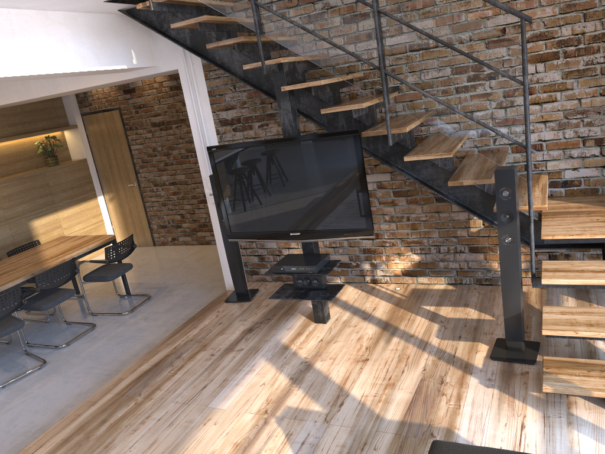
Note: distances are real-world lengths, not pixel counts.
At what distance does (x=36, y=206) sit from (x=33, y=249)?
1.52 meters

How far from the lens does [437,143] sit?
12.1 ft

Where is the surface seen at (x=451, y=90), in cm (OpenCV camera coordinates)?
(87, -85, 308)

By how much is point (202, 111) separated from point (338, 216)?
2.04 metres

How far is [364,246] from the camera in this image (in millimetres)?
4716

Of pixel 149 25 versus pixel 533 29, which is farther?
pixel 149 25

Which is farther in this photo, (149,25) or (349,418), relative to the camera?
(149,25)

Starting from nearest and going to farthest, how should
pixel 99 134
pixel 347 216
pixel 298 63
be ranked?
pixel 347 216
pixel 298 63
pixel 99 134

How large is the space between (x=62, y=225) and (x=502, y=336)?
6.31 m

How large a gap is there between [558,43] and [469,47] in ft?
3.52

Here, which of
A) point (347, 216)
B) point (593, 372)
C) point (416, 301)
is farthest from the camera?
point (416, 301)

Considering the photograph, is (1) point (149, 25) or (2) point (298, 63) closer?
(2) point (298, 63)

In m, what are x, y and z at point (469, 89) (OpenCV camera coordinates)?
(0.97, -0.84, 3.04)

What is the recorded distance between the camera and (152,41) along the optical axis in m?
4.92

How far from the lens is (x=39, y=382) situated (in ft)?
14.6

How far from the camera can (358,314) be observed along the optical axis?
4.24 m

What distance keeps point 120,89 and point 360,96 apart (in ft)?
14.7

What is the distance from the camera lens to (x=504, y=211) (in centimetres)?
306

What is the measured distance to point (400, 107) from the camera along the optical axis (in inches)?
127

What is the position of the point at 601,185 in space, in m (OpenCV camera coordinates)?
(2.16, -0.36, 3.79)

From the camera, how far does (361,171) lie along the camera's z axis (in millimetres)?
3476

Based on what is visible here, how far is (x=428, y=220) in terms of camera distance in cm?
440

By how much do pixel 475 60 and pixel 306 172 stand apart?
4.25ft
